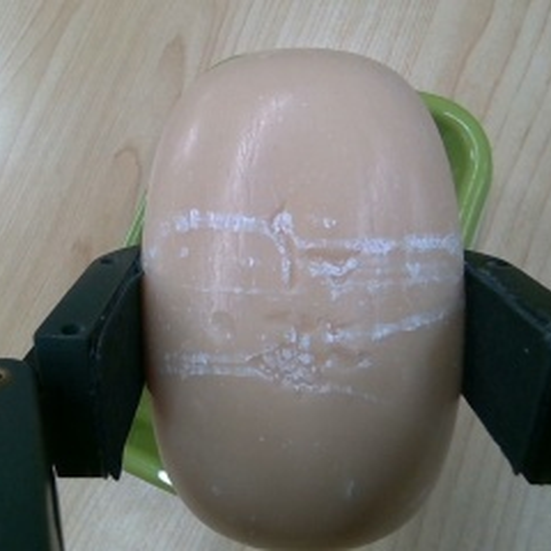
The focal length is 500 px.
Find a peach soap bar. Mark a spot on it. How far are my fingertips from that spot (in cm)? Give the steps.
Where the fingertips would meet: pixel (290, 304), depth: about 11.2 cm
Peach soap bar: pixel (301, 285), depth: about 7.7 cm
Forward = object depth - fingertip depth = 7.7 - 11.2 = -3.5 cm
Right of the fingertips: about -0.2 cm
Down from the fingertips: about -0.5 cm
Total distance = sqrt(forward^2 + right^2 + down^2) = sqrt((-3.5)^2 + (-0.2)^2 + (-0.5)^2) = 3.5 cm
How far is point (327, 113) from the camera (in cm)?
8.0
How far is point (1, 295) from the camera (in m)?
0.193
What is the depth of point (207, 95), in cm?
8.5
